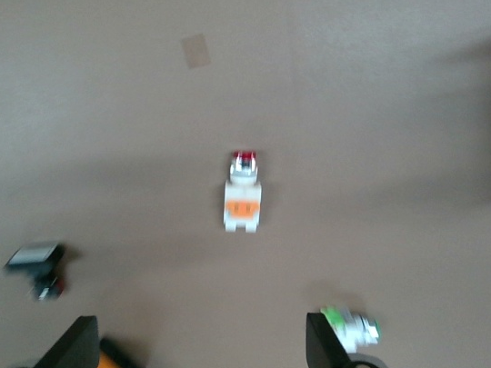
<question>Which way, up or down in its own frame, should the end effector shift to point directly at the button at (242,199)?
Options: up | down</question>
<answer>up</answer>
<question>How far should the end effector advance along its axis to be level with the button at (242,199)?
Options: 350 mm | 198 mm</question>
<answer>198 mm</answer>
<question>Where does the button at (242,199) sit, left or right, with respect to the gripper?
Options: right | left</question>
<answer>right</answer>
